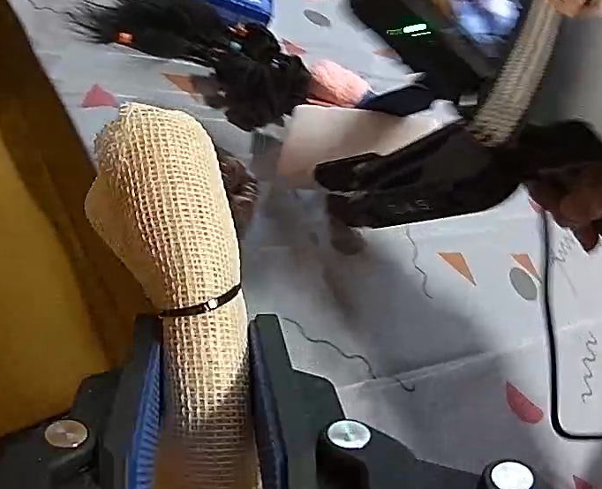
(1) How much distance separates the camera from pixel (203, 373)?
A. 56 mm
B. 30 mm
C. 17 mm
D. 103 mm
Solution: D. 103 mm
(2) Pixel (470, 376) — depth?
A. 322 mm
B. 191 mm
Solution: A. 322 mm
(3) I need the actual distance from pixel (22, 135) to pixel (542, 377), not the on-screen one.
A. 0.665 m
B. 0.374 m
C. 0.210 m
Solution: B. 0.374 m
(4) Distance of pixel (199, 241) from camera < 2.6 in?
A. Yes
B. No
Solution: B. No
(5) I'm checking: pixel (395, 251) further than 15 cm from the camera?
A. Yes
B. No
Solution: A. Yes
